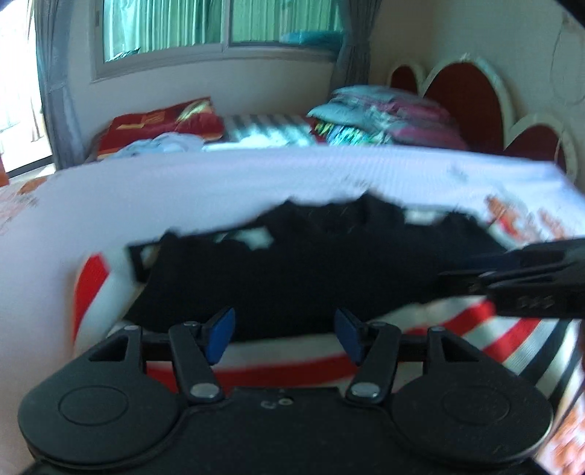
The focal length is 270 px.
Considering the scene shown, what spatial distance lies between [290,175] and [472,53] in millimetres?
1537

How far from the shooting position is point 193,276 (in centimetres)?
18.8

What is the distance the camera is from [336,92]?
1.213 m

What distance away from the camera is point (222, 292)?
0.591 feet

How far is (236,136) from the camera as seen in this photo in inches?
48.60

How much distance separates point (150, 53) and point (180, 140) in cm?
103.9

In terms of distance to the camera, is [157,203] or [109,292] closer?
[109,292]

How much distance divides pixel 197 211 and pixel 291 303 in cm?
14.8

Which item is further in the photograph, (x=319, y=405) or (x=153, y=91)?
(x=153, y=91)

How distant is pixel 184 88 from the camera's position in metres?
1.338

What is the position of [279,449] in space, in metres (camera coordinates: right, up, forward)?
(-0.001, -0.039, 0.042)

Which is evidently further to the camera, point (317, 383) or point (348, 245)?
point (348, 245)

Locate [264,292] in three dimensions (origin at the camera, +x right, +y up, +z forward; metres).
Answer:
(-0.015, -0.030, 0.183)

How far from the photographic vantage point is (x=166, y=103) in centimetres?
135.1

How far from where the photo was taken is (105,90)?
45.57 inches

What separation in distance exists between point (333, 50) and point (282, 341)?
1934 millimetres

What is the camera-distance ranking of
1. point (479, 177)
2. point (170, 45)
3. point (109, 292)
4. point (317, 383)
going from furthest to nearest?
point (170, 45) > point (479, 177) > point (109, 292) > point (317, 383)

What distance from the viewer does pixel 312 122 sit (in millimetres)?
1342

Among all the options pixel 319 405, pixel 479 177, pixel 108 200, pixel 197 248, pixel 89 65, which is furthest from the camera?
pixel 89 65

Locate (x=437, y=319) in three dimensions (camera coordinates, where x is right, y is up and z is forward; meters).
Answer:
(0.106, -0.050, 0.164)

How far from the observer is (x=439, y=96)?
1.197 m

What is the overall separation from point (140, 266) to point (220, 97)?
158.6 cm

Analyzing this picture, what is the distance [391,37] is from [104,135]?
1.860 m
